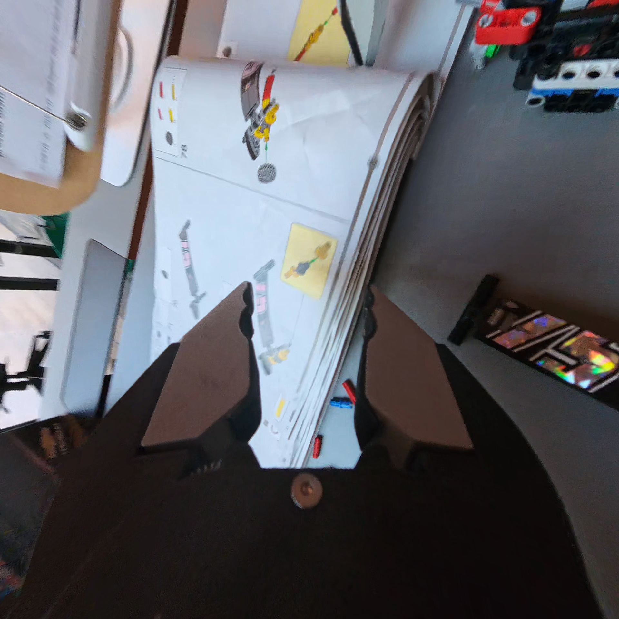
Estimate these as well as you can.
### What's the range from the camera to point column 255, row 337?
20.1 cm

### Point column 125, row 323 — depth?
30.4 cm

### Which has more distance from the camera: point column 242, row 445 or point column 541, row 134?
Point column 541, row 134

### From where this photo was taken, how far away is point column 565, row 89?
11.1 cm

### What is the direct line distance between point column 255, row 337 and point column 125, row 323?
20.2 cm

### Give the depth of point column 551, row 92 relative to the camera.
11.5 cm

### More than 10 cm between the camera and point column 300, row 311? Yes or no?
Yes

